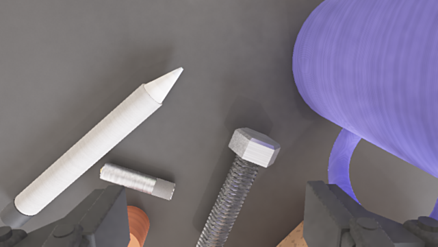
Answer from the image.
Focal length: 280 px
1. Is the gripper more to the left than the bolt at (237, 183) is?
yes
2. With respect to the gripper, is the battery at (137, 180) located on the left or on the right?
left
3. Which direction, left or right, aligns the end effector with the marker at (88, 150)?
left
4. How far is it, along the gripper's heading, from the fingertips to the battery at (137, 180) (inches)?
2.7 inches
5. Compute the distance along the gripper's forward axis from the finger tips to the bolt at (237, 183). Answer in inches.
2.4 inches
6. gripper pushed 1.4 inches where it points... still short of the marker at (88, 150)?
yes
